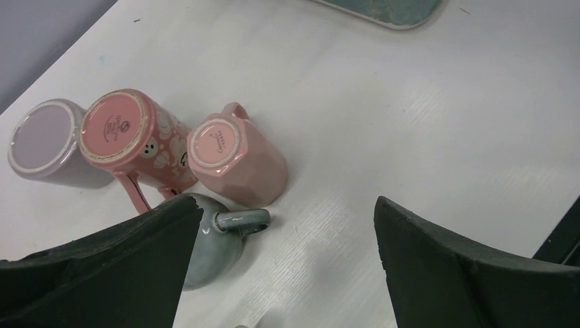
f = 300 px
From the camera, how far is the pink mug @ (236,160), in meters?
0.255
Let me know the depth of the spot at (211,163). (in meters)
0.257
Verify: the spot at (254,103) has smaller depth from the camera than the spot at (59,94). Answer yes or no.
Yes.
Please tell me the depth of the spot at (423,49) as seen from the camera. (in meters)
0.366
how far away is the pink mug @ (236,160) from the spot at (59,94)
(in meters)
0.413
